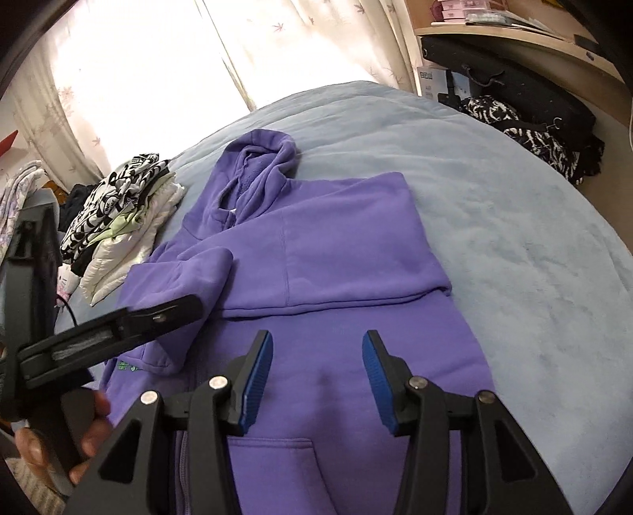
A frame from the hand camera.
Question: So how far is the surface at (323, 154) from the surface at (335, 332)?
Answer: ~35.8cm.

Question: Checking: how far is the surface at (323, 154) from my camera right now?
Answer: ~42.8cm.

Question: Say which is more distant from the camera: the surface at (490, 366) or the surface at (494, 295).
Answer: The surface at (494, 295).

Question: Of the surface at (450, 366) and the surface at (335, 332), which has the smaller depth?
Answer: The surface at (450, 366).

Question: How far away does the surface at (147, 248) sit from the point where this was shot?
Answer: ~41.1cm.

Question: Estimate, in the real 3D scene, the distance from the surface at (345, 398) to the surface at (147, 248).
Answer: ~47.0cm.

